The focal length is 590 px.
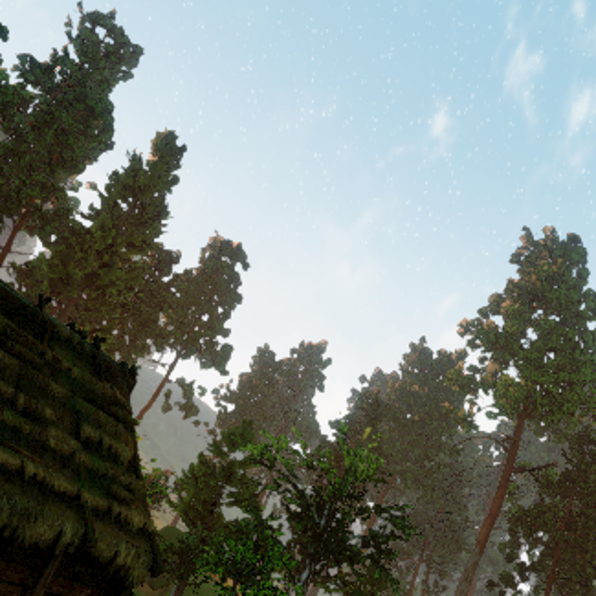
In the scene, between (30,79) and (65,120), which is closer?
(65,120)

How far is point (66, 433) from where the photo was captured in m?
12.9

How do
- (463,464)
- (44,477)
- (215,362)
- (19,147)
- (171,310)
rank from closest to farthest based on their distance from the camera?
1. (44,477)
2. (19,147)
3. (215,362)
4. (171,310)
5. (463,464)

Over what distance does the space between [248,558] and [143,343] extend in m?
39.8

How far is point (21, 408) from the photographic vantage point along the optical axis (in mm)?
12043

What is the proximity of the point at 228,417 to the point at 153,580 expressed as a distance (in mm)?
23242

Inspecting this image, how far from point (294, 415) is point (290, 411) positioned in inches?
63.1

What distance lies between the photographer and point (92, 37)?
61.7 metres

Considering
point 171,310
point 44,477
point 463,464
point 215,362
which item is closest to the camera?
point 44,477

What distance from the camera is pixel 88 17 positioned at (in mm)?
62955

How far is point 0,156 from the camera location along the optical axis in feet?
170

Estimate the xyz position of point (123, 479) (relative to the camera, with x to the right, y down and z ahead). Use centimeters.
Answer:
(-409, 433, 1355)

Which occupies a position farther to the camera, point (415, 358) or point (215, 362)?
point (415, 358)

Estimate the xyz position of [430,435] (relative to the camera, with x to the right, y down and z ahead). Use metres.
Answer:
(16.17, 17.09, 69.92)

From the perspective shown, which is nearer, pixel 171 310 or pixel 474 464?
pixel 171 310

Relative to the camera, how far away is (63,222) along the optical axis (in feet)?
165

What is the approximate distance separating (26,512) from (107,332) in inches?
1619

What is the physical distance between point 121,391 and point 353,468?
65.9 ft

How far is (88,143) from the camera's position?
187 ft

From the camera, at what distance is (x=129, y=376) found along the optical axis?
56.5 ft

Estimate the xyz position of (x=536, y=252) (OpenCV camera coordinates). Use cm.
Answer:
(2956, -527, 7272)

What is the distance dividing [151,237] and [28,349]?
42.3 m

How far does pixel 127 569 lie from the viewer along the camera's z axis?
12120 millimetres
